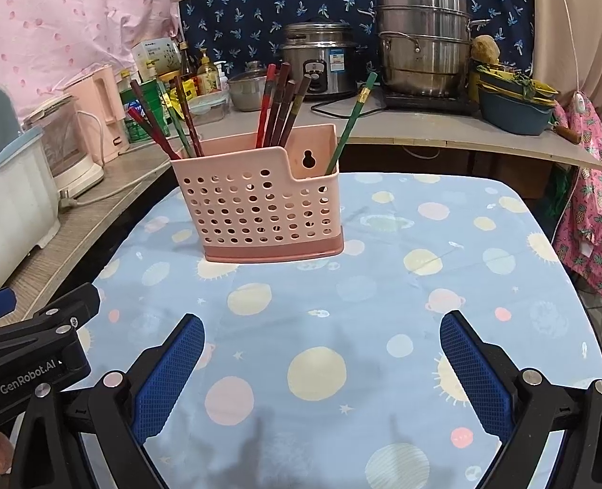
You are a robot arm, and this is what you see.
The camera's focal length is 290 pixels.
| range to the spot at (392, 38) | 60.0 cm. |
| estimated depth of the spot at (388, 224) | 38.8 cm. |
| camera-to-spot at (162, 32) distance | 88.8 cm. |
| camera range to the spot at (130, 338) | 29.0 cm. |
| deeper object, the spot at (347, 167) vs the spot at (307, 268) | The spot at (347, 167). |
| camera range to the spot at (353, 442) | 18.8 cm. |
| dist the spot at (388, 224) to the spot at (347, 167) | 30.9 cm. |
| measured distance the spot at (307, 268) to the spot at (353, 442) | 20.3 cm. |
